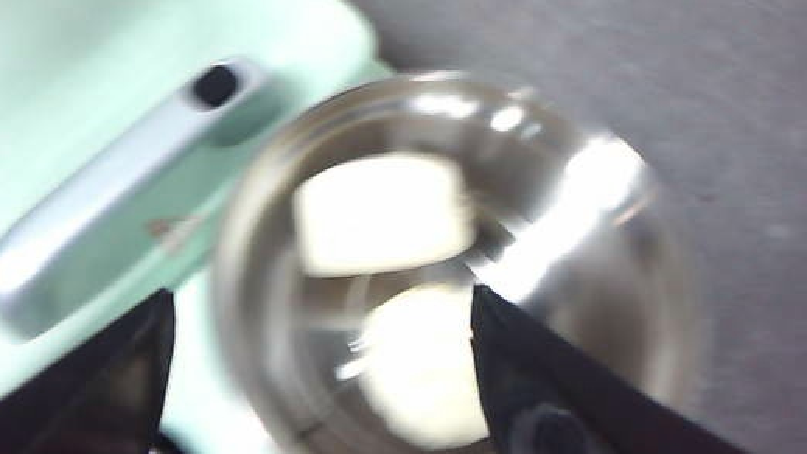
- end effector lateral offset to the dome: Right: 3 cm
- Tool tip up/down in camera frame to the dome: Down
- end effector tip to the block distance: 13 cm
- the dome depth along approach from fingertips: 8 cm
